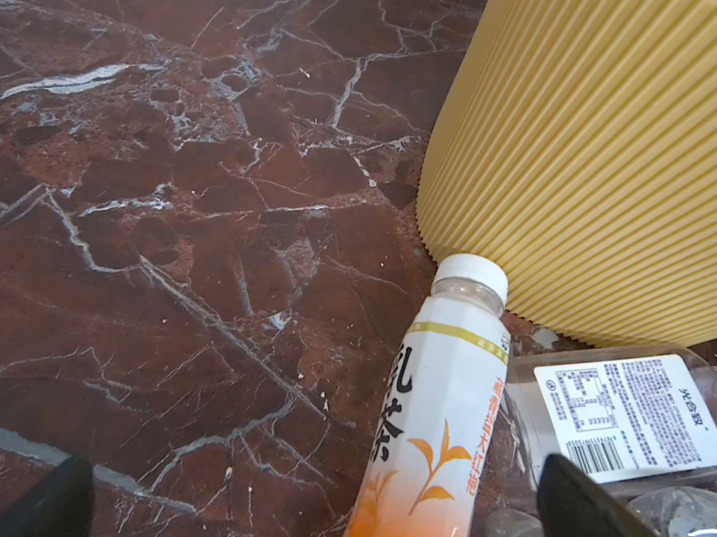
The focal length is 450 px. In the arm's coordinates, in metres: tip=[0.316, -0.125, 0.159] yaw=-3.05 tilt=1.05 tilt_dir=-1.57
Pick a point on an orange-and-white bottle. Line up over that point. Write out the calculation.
Orange-and-white bottle: pixel (432, 440)
Going straight down, the gripper lands at: (258, 519)
Offset right in the image ≈ 0.070 m
Offset up in the image ≈ 0.025 m
Image right, in the arm's axes = (cos(yaw), sin(yaw)) = (cos(-3.05), sin(-3.05)) = (-0.996, -0.091)
Image up, in the arm's axes = (-sin(yaw), cos(yaw)) = (0.091, -0.996)
Move = offset right * image right + offset up * image up = 0.070 * (-0.996, -0.091) + 0.025 * (0.091, -0.996) = (-0.067, -0.031) m
Target = tip + move = (0.316, -0.125) + (-0.067, -0.031) = (0.249, -0.156) m
Length of the move = sqrt((-0.067)^2 + (-0.031)^2) = 0.074 m
Lined up before moving (within 0.02 m)? 0.074 >= 0.02, so no
